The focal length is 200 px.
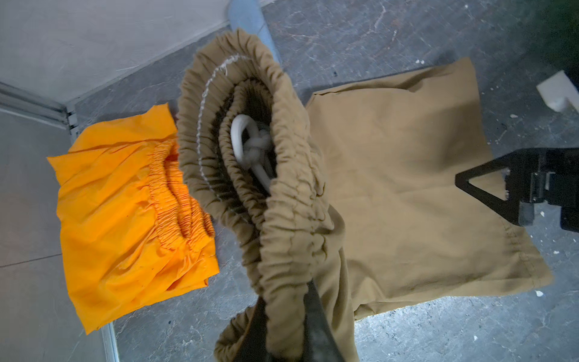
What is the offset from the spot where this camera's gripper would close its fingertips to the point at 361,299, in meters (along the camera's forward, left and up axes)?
(0.184, -0.099, -0.113)

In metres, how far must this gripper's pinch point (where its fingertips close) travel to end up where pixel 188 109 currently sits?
0.093

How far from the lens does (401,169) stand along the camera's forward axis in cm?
29.9

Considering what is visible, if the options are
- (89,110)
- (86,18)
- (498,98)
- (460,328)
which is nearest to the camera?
(460,328)

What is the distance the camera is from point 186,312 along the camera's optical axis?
0.335m

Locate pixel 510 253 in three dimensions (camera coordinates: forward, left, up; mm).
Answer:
(269, -294, -101)

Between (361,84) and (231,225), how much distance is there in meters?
0.321

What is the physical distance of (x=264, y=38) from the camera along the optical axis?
0.331 metres

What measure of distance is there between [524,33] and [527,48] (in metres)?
0.022

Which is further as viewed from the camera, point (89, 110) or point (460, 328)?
point (89, 110)

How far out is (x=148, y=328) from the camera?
1.125 feet

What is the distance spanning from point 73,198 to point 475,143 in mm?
650

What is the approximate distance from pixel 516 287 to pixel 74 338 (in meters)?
0.705

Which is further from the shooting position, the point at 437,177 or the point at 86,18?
the point at 86,18

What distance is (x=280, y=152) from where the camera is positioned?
73 millimetres

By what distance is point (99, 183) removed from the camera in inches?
13.53

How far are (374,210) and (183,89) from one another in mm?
279

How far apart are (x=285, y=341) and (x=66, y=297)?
54.9 cm

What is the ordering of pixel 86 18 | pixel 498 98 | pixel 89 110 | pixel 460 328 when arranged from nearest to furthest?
pixel 460 328
pixel 498 98
pixel 86 18
pixel 89 110

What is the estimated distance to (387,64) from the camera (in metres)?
0.329

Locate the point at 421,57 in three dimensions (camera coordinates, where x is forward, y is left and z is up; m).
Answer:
(0.322, -0.210, 0.170)

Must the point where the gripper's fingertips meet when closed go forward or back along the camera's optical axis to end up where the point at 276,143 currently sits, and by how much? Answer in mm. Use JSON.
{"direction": "back", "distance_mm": 21}

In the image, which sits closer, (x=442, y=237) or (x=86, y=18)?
(x=442, y=237)

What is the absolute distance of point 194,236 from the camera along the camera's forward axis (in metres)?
0.309

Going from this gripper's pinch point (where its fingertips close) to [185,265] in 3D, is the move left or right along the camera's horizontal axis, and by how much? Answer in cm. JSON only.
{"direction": "left", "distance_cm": 16.0}

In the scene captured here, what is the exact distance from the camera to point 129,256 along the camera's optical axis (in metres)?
0.306

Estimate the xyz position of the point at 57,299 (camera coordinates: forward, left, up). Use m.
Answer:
(0.363, 0.416, -0.214)
